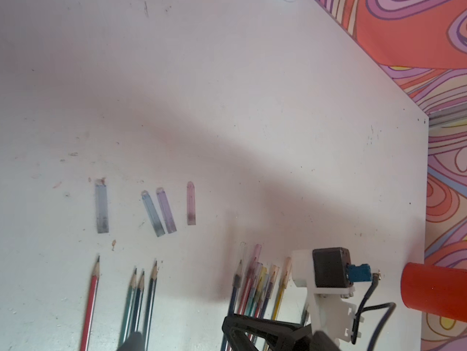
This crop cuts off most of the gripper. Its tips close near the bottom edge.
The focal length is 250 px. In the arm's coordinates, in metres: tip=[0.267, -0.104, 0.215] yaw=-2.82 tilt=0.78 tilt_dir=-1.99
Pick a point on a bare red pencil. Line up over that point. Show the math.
Bare red pencil: at (95, 274)
Spot straight below the gripper: (121, 270)
Error right in the picture ≈ -0.026 m
Error up in the picture ≈ -0.001 m
Picture right, in the arm's axes = (cos(yaw), sin(yaw)) = (cos(-2.82), sin(-2.82)) = (-0.949, -0.316)
Picture up, in the arm's axes = (-sin(yaw), cos(yaw)) = (0.316, -0.949)
Move = error right × picture right + error up × picture up = -0.026 × (-0.949, -0.316) + (-0.001) × (0.316, -0.949) = (0.024, 0.009) m
Target = tip + move = (0.267, -0.104) + (0.024, 0.009) = (0.291, -0.095) m
Distance to move = √(0.024² + 0.009²) = 0.026 m
Lined up already (within 0.02 m)? 0.026 ≥ 0.02, so no
